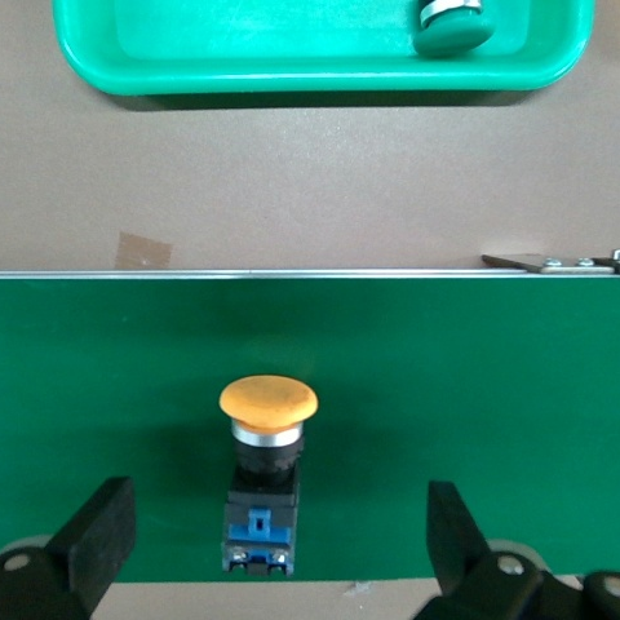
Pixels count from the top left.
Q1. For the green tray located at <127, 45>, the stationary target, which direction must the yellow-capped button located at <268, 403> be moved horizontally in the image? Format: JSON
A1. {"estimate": "left"}

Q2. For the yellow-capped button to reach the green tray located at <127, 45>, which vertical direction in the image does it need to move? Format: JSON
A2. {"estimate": "up"}

